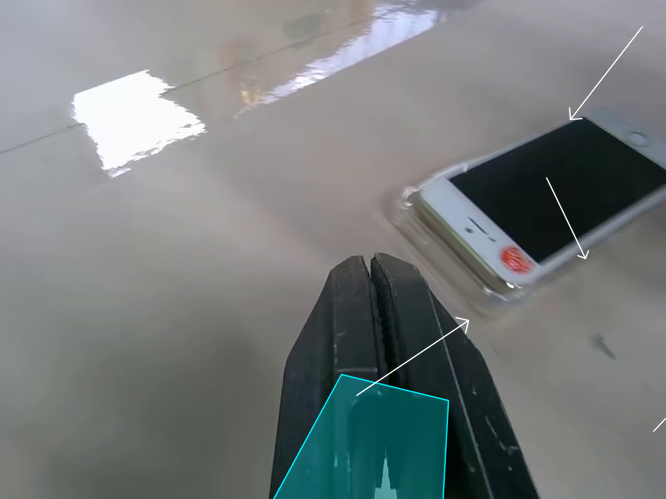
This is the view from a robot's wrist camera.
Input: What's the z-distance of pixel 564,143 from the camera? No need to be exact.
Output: About 0.19 m.
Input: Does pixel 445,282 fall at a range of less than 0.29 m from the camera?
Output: Yes.
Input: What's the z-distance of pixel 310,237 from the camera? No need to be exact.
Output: About 0.15 m.
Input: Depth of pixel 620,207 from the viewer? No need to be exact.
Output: About 0.17 m.
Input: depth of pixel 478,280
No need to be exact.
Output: About 0.15 m.
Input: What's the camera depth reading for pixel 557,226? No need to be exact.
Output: About 0.16 m.
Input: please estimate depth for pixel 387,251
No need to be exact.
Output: About 0.15 m.
